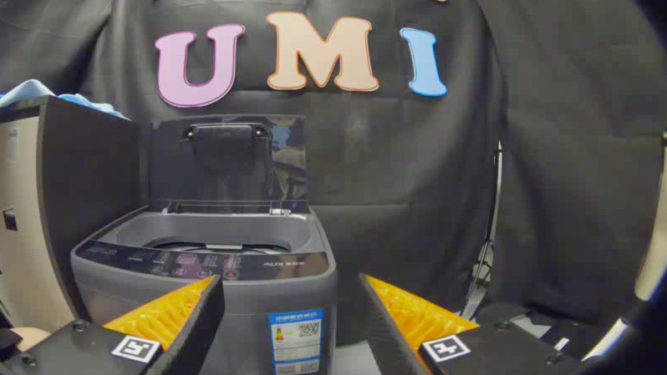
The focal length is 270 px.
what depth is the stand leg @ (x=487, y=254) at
1.107 m
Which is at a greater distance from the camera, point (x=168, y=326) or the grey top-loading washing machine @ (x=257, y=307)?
the grey top-loading washing machine @ (x=257, y=307)
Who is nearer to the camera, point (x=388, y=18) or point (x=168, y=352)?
point (x=168, y=352)
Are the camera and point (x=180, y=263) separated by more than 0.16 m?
yep
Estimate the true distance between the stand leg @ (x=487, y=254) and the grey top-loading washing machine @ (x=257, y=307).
1.180 m
